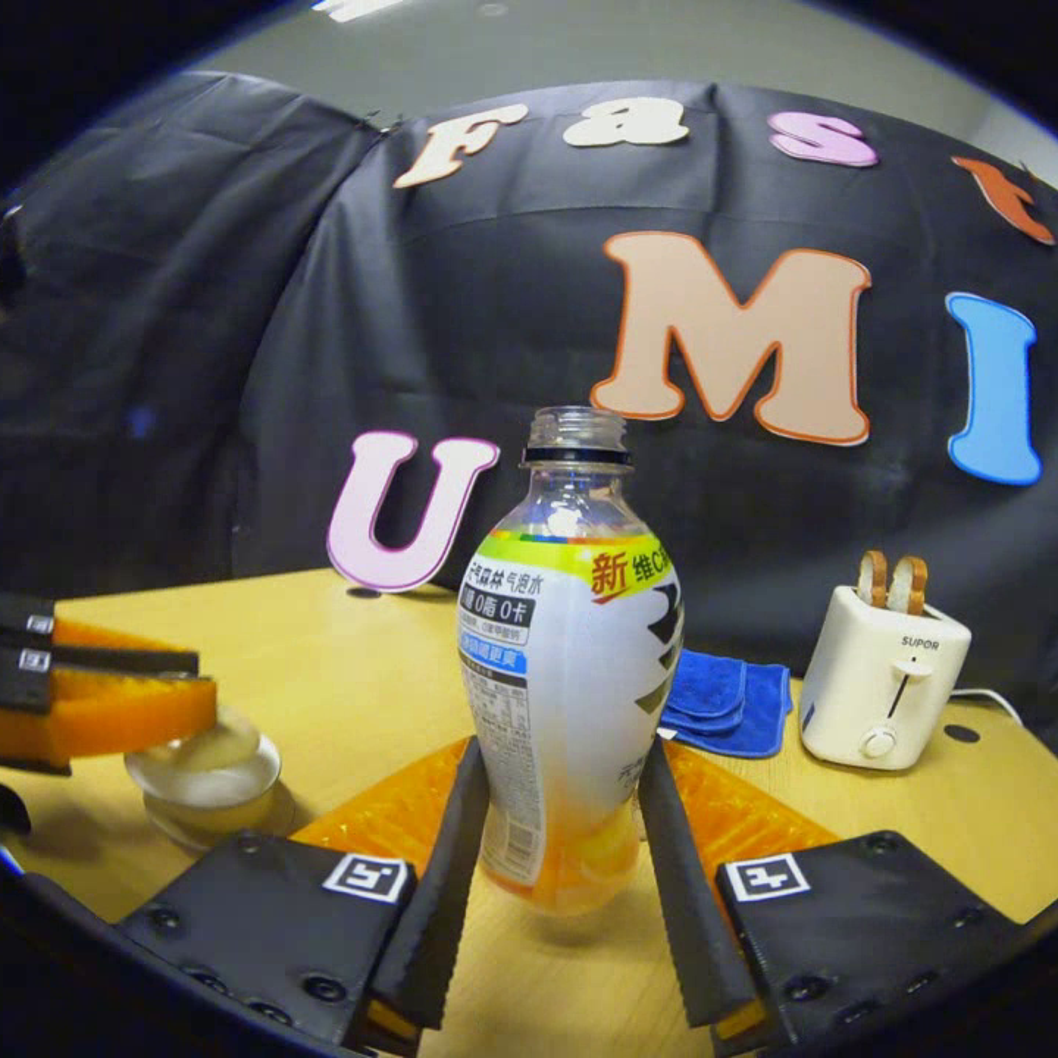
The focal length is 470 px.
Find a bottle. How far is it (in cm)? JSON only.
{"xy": [570, 607], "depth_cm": 9.3}
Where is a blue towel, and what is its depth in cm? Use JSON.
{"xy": [753, 744], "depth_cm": 37.8}
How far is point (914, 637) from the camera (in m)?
0.299
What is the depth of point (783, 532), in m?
0.563
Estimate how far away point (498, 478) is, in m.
0.703
